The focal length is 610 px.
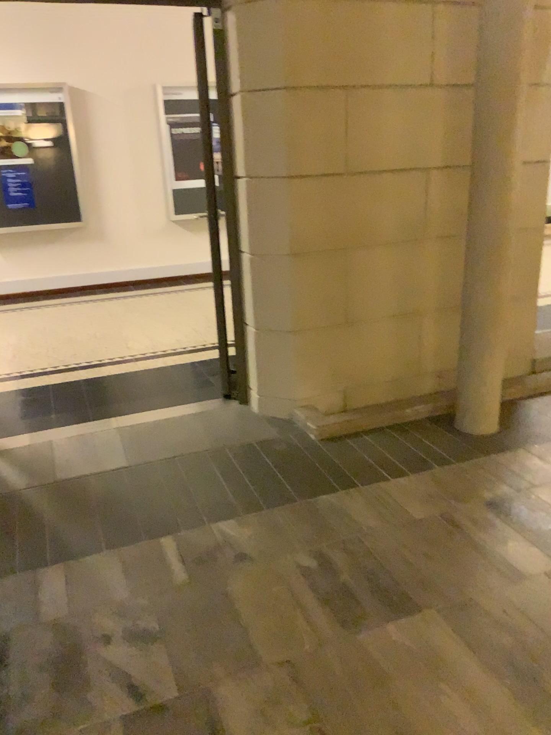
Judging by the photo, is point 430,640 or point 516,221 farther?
point 516,221

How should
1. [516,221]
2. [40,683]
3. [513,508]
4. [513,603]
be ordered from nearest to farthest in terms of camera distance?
[40,683]
[513,603]
[513,508]
[516,221]

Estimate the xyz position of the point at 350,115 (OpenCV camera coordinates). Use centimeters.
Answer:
(38, -122, 303)

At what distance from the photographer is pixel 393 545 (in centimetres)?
231

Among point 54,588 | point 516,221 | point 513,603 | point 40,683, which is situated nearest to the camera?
point 40,683

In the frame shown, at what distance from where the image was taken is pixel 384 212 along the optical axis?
3273 mm

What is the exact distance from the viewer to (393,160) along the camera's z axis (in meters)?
3.19

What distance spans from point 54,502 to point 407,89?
2628mm

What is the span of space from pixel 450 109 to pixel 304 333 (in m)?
1.42

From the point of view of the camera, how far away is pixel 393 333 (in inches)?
138

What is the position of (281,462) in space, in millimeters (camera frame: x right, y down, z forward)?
(34, 497, 2941)

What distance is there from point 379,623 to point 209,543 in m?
0.73

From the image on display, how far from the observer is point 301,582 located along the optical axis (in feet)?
6.98

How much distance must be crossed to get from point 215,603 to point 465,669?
2.65ft

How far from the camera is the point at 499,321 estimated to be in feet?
9.78

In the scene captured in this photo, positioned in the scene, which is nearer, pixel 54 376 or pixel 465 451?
pixel 465 451

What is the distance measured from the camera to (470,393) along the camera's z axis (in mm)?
3113

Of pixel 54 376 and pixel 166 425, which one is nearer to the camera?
pixel 166 425

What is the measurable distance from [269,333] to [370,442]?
2.61 ft

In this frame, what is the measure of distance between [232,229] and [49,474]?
5.19 feet

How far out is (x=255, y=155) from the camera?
3.05m

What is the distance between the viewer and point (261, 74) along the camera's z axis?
290 centimetres

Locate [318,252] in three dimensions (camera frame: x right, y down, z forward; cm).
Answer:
(23, -56, 320)
